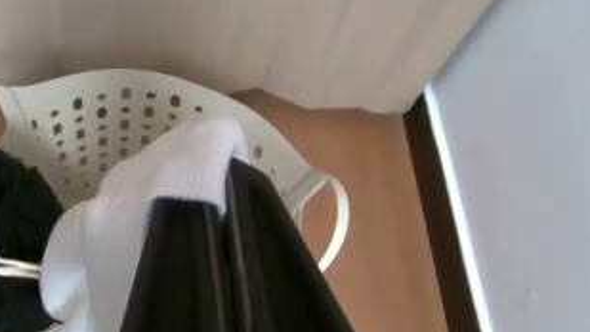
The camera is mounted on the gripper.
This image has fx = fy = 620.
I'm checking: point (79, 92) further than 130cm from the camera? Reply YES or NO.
NO
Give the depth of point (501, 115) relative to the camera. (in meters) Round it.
about 1.06m
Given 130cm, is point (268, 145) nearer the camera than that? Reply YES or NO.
YES
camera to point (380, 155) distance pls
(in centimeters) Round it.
about 128cm
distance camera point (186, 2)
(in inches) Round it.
about 40in
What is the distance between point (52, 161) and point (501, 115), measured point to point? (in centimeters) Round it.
about 70cm
